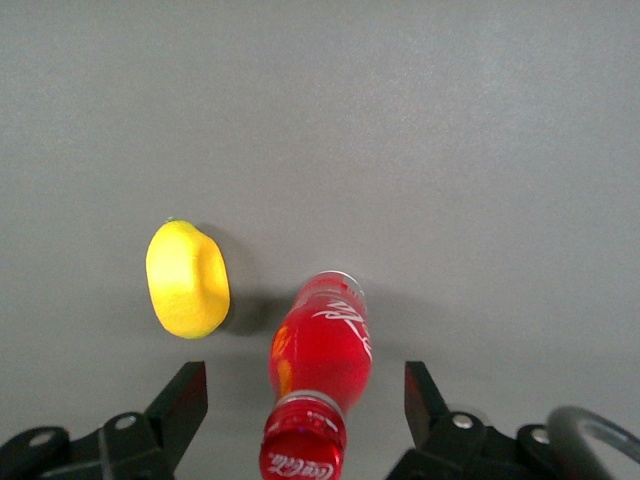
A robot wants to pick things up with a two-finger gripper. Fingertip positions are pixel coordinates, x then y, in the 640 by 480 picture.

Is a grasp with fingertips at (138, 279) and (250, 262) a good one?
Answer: Yes

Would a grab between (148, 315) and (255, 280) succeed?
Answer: Yes

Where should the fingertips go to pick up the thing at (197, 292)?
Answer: [[144, 302], [246, 251]]

